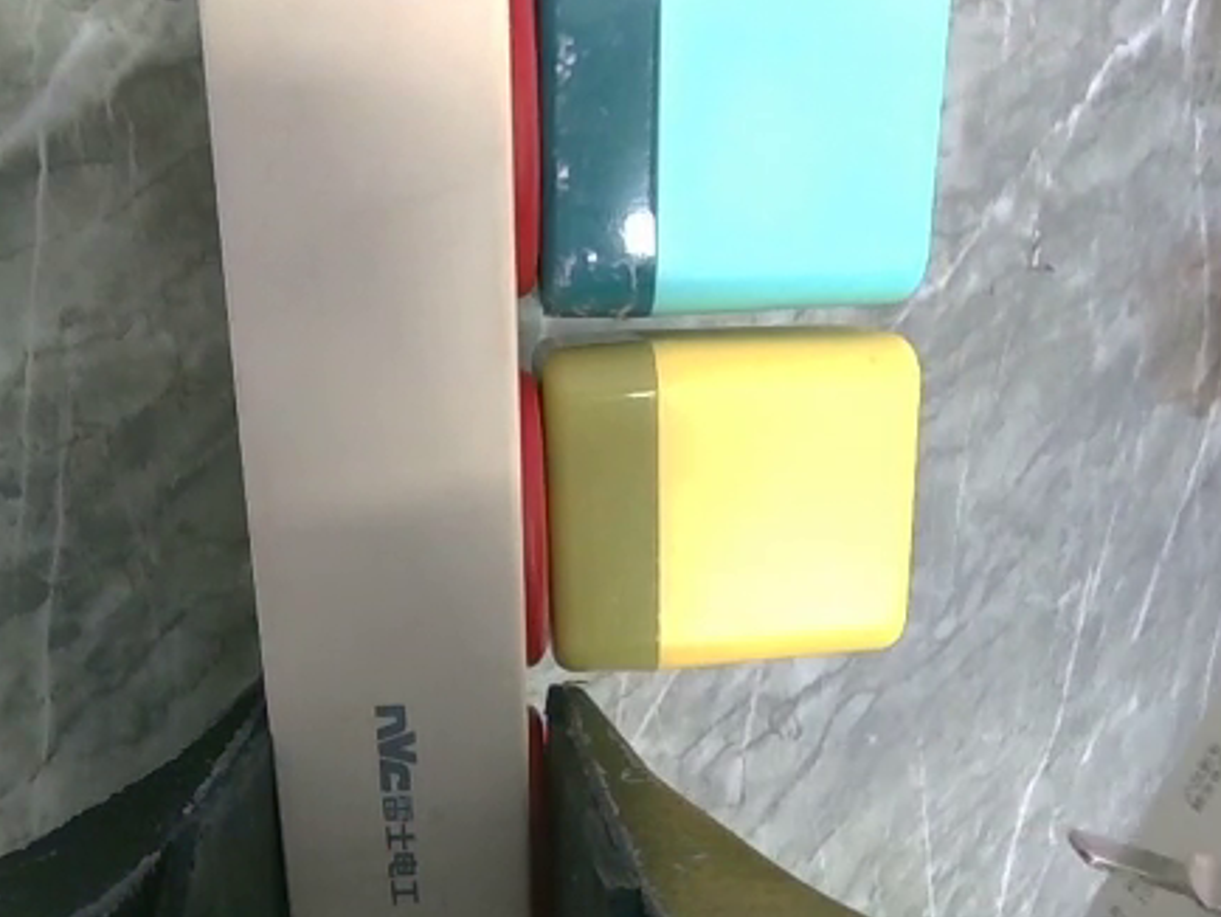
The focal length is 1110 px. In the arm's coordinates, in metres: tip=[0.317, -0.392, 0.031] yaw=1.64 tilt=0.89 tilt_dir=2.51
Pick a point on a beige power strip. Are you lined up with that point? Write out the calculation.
Beige power strip: at (353, 7)
Spot straight below the gripper: (336, 661)
Gap right in the picture ≈ -0.027 m
Gap up in the picture ≈ 0.078 m
Picture right, in the arm's axes = (cos(yaw), sin(yaw)) = (cos(1.64), sin(1.64)) = (-0.069, 0.998)
Picture up, in the arm's axes = (-sin(yaw), cos(yaw)) = (-0.998, -0.069)
Move = gap right × picture right + gap up × picture up = -0.027 × (-0.069, 0.998) + 0.078 × (-0.998, -0.069) = (-0.076, -0.032) m
Target = tip + move = (0.317, -0.392) + (-0.076, -0.032) = (0.241, -0.424) m
Distance to move = √((-0.076)² + (-0.032)²) = 0.082 m
Lined up (within 0.02 m)? 0.082 ≥ 0.02, so no
